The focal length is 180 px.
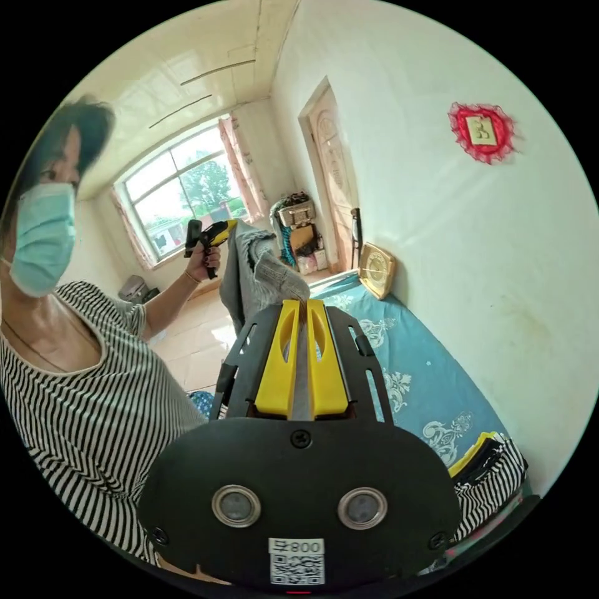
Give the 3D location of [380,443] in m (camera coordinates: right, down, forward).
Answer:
(0.026, 0.044, 0.041)

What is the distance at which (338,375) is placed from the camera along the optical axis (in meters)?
0.070

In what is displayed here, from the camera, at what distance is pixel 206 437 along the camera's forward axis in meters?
0.042

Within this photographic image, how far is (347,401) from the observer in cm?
6.1

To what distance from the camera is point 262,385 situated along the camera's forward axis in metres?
0.066

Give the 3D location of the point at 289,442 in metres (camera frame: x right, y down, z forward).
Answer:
(-0.003, 0.042, 0.043)

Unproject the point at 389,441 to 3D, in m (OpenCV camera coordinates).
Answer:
(0.029, 0.044, 0.042)

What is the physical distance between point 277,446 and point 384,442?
34 mm

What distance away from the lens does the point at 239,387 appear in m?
0.064

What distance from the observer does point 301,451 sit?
4.1 centimetres

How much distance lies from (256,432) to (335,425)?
2.5 centimetres

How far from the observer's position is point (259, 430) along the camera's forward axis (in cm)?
4.6

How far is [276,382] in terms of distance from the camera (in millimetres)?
67

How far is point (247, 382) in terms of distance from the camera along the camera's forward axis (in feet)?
0.217
